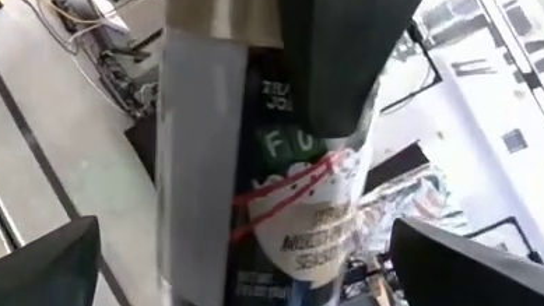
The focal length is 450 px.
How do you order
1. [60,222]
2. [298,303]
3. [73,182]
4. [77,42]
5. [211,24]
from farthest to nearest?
1. [77,42]
2. [73,182]
3. [60,222]
4. [298,303]
5. [211,24]

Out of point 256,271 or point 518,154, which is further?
point 518,154

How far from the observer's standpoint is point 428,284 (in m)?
0.099

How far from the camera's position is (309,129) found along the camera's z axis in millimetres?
102

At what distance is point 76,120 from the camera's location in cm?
243.3

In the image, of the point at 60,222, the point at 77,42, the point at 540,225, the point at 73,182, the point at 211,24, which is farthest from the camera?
the point at 540,225

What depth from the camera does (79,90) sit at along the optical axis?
8.634 feet

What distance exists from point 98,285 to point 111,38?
162.0 cm

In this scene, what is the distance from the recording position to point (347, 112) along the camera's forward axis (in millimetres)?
103

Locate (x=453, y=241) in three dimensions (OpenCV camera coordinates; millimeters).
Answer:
(35, 17, 95)

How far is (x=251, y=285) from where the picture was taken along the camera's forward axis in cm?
11.7

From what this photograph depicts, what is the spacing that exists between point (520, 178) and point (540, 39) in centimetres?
100.8

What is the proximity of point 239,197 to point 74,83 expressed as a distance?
9.198 feet

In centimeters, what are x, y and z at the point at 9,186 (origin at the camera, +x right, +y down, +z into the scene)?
(-106.8, 13.6, 171.1)

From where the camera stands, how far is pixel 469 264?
0.087 m

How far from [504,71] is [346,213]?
12.541 ft

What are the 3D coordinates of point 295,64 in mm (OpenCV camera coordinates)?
(4, -18, 95)

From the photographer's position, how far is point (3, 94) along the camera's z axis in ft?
6.470

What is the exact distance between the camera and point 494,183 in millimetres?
3427

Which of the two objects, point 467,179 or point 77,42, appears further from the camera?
point 467,179

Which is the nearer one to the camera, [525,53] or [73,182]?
[73,182]

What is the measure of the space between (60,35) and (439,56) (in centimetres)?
268.1

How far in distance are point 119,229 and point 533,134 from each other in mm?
2913
